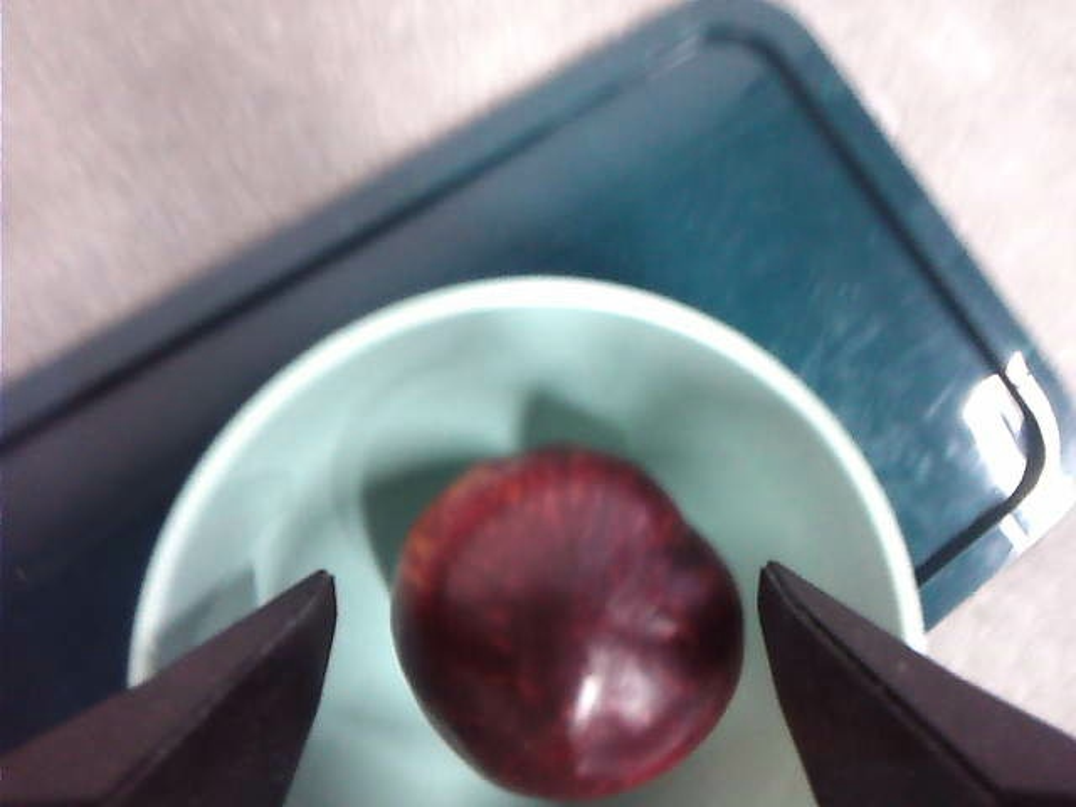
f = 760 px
The true width of the plum is 5.2 centimetres.
The distance from the camera to the plum comes out to 11.2 centimetres.
